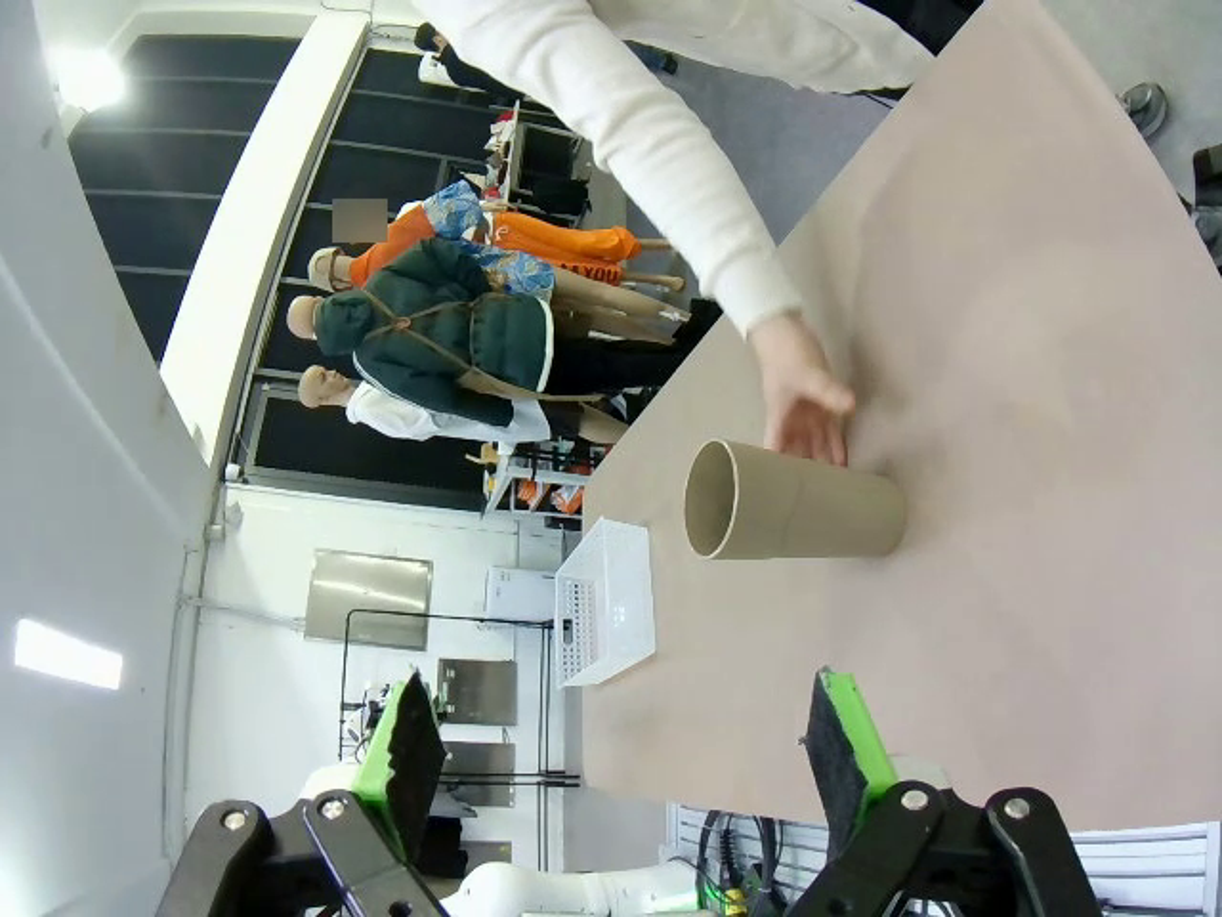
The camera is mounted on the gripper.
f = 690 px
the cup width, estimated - 7.1 cm
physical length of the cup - 17.5 cm
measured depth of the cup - 46.4 cm
